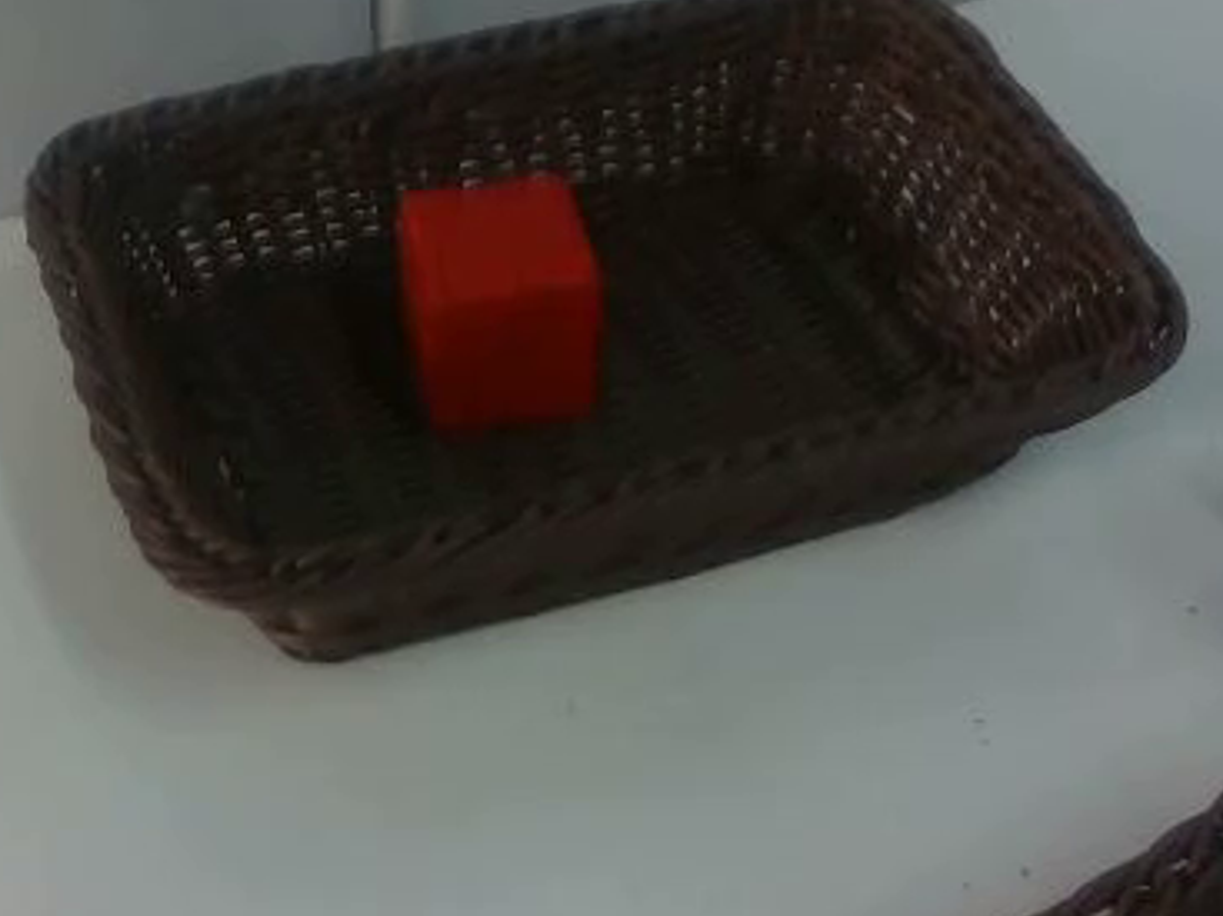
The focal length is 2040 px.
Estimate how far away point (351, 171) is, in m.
0.626
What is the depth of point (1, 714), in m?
0.563
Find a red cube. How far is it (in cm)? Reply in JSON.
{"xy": [504, 298], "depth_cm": 56.1}
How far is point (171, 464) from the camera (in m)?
0.521
